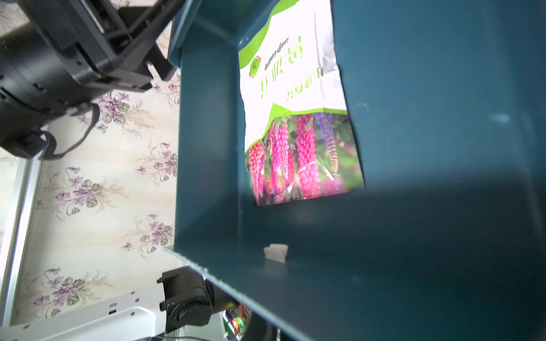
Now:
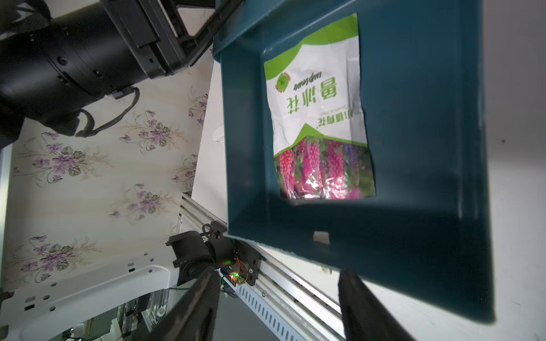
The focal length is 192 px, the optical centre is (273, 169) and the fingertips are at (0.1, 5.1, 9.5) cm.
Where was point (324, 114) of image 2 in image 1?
[292, 85]
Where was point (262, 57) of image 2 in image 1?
[238, 50]
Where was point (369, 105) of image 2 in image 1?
[347, 58]
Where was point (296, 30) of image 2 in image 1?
[267, 6]
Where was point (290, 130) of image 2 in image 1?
[260, 117]
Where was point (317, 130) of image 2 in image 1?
[284, 106]
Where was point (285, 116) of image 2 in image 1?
[256, 103]
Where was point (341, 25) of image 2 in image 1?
out of view
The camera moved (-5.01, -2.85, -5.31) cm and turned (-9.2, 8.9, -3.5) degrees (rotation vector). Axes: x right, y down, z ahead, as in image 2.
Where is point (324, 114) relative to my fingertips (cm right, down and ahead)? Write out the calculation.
Same point in image 1: (292, 85)
Lens distortion: small
Without the rotation = (292, 85) rotated by (9.2, -8.9, 3.5) degrees = (269, 46)
Shift in y = 46 - 114 = -68 px
Pixels from centre = 46 - 169 = -123 px
Depth = (focal length × move down - pixels from centre × move ahead) / shift = (192 × (-2.85) - (-123) × (-5.31)) / (-68) = (-547.2 - 653.13) / (-68) = -1200.33 / (-68) = 17.7 cm
Right of the camera ≈ 4.7 cm
Down from the camera ≈ -4.7 cm
Offset = (right, down, depth) - fingertips = (4.7, -4.7, 17.7) - (0.1, 5.1, 9.5) = (4.6, -9.8, 8.2) cm
If I closed now, would that point be between the fingertips? no
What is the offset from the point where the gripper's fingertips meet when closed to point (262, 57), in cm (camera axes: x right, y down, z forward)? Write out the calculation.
Same point in image 1: (238, 50)
Lens distortion: small
Without the rotation = (238, 50) rotated by (9.2, -8.9, 3.5) degrees = (209, -8)
Shift in y = -8 - 57 = -65 px
Pixels from centre = -8 - 169 = -177 px
Depth = (focal length × move down - pixels from centre × move ahead) / shift = (192 × (-2.85) - (-177) × (-5.31)) / (-65) = (-547.2 - 939.87) / (-65) = -1487.07 / (-65) = 22.9 cm
Right of the camera ≈ -1.4 cm
Down from the camera ≈ -12.5 cm
Offset = (right, down, depth) - fingertips = (-1.4, -12.5, 22.9) - (0.1, 5.1, 9.5) = (-1.5, -17.6, 13.4) cm
If I closed now, would that point be between the fingertips? no
